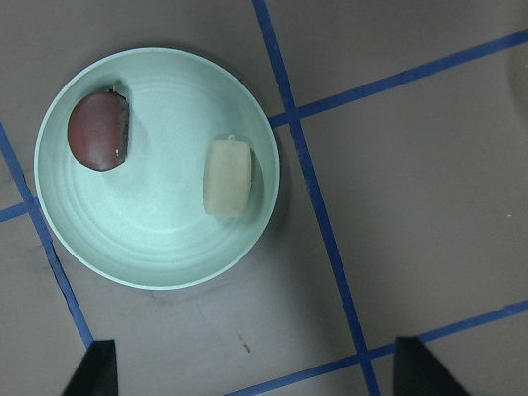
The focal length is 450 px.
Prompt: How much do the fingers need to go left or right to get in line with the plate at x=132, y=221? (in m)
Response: Left: 0.088 meters.

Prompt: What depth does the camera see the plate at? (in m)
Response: Approximately 0.402 meters.

